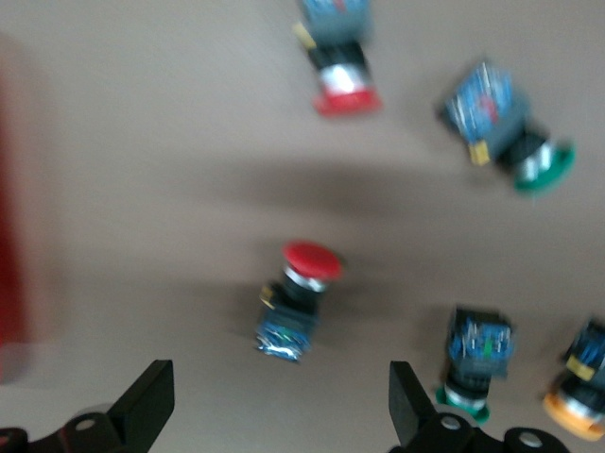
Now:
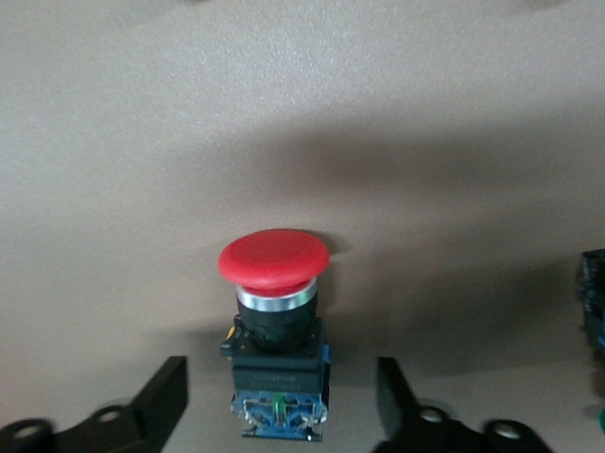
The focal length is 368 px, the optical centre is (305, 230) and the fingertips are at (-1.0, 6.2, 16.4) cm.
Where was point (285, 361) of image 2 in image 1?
[299, 313]
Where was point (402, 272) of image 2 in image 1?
[370, 281]
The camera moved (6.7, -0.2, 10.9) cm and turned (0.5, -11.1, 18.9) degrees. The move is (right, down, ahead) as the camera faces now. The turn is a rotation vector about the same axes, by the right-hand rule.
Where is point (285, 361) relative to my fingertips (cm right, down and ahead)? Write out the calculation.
Match in image 1: (299, 313)
Lens distortion: small
Without the rotation = (299, 313) rotated by (-0.5, 11.1, -18.9) degrees = (398, 304)
Disparity in x = 398 − 285 = 113 px
Pixels from centre = 398 − 305 = 93 px
Depth = (focal length × move right − pixels from centre × move ahead) ÷ disparity = (368 × 6.7 − 93 × 10.9) ÷ 113 = (2465.6 − 1013.7) ÷ 113 = 1451.9 ÷ 113 = 12.8 cm
Right of the camera = (x − centre x) × depth ÷ focal length = (285 − 305) × 12.8 ÷ 368 = -0.7 cm
Down from the camera = (y − centre y) × depth ÷ focal length = (361 − 230) × 12.8 ÷ 368 = 4.6 cm
Offset = (right, down, depth) − fingertips = (-0.7, 4.6, 12.8) − (-1.0, 6.2, 16.4) = (0.3, -1.6, -3.6) cm
Would closing now pinch that exact spot? no
